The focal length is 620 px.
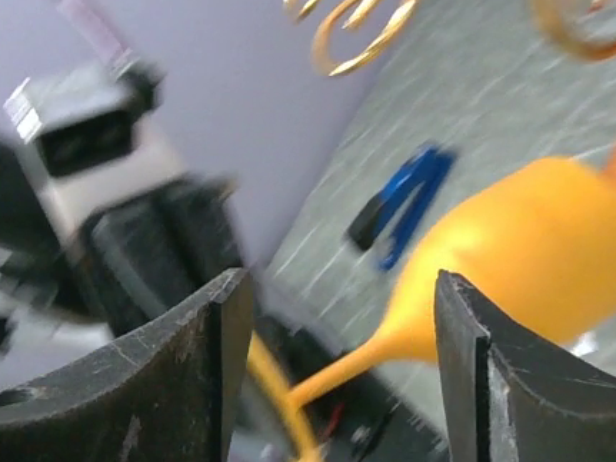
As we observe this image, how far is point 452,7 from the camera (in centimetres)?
81.3

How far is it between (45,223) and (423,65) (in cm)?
59.8

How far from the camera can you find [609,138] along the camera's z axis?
0.525m

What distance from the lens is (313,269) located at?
80.8 cm

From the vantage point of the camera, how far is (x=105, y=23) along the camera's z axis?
2.411 ft

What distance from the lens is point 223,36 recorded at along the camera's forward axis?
2.626 ft

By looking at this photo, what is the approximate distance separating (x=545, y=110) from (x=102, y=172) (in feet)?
1.549

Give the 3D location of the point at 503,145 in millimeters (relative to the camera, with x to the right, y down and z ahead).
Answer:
(204, -89, 628)

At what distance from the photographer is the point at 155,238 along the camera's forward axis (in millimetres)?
266

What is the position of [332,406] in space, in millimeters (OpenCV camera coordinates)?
(26, 182, 651)

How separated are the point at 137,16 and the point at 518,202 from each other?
2.042ft

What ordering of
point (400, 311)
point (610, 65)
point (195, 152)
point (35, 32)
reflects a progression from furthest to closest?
point (195, 152) → point (35, 32) → point (610, 65) → point (400, 311)

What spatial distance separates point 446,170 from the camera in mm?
680

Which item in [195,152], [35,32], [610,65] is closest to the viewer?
[610,65]

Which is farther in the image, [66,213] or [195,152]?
[195,152]

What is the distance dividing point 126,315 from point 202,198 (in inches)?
2.31

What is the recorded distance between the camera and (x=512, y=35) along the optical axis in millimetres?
690

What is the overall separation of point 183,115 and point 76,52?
14.3 centimetres

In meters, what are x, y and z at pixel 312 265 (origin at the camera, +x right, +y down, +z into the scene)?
(0.007, 0.044, 0.817)

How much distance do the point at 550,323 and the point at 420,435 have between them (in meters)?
0.341

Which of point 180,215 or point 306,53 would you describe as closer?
point 180,215

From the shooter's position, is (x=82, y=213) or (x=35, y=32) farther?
(x=35, y=32)

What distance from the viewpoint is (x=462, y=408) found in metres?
0.106
